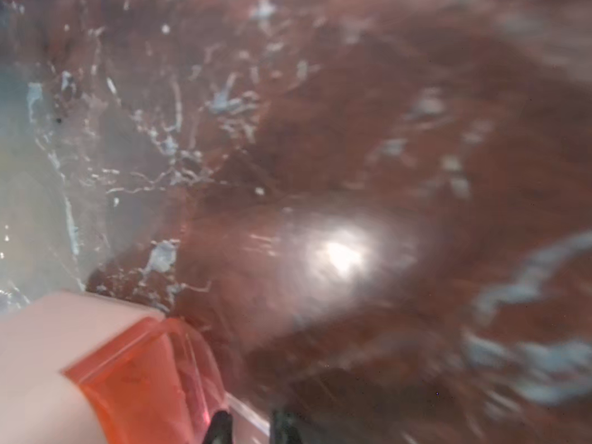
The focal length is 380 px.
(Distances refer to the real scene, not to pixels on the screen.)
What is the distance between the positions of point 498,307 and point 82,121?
10.7 cm

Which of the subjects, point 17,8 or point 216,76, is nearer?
point 216,76

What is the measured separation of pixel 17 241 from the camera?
0.15 metres

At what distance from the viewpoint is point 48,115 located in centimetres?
10.7

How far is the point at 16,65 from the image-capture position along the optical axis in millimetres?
107

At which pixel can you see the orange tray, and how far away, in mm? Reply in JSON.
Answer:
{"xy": [151, 406], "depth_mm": 93}

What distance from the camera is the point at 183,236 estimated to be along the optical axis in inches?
3.78

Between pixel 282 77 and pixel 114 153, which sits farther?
pixel 114 153

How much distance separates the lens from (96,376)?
8.3cm

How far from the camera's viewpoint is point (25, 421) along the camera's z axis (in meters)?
0.07

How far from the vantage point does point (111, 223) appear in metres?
0.11

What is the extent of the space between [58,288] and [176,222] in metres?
0.08

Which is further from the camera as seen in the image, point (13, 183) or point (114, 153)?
point (13, 183)

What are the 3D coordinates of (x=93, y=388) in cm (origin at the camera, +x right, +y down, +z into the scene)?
(-4.6, 3.5, 8.1)

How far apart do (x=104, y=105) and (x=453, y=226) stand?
0.09 meters

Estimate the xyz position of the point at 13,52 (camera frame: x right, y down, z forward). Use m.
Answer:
(-0.088, -0.049, 0.106)

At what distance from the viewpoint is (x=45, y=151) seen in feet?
0.38

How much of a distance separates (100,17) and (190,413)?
0.10 meters
